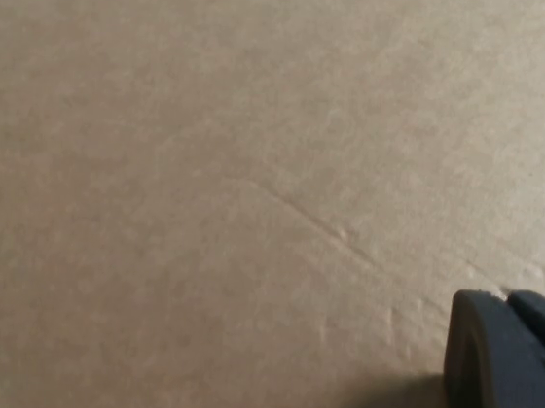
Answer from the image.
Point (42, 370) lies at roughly 108 mm from the camera.
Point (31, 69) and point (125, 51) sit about 26 mm from each other.
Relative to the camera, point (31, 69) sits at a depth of 160 mm.
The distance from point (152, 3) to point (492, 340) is 149 mm.
